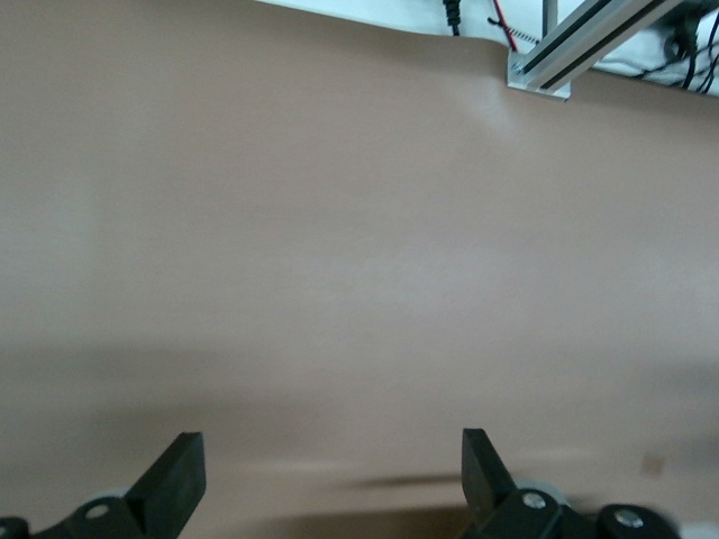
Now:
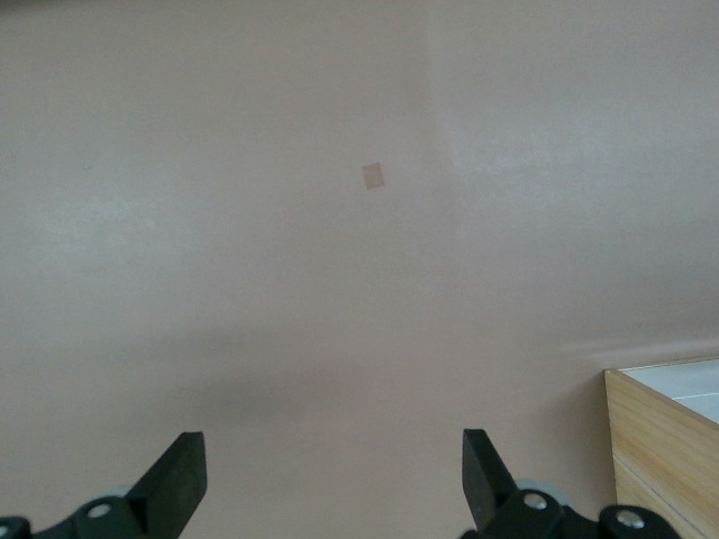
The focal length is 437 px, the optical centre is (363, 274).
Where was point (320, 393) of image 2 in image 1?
out of view
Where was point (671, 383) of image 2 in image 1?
out of view
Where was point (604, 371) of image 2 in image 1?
out of view
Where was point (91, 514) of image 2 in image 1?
on the gripper
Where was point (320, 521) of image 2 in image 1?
out of view
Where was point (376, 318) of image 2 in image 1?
out of view
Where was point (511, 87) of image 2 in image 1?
[209, 201]
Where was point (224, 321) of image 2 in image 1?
out of view
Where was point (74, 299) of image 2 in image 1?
out of view
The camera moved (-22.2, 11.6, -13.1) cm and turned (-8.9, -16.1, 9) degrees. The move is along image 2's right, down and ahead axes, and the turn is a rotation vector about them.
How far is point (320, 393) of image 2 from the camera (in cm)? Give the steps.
Match in image 1: out of view, so can't triangulate
Depth by eye ≈ 57.0 cm
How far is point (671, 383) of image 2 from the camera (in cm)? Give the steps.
Match in image 1: out of view, so can't triangulate
Depth by eye ≈ 48.9 cm
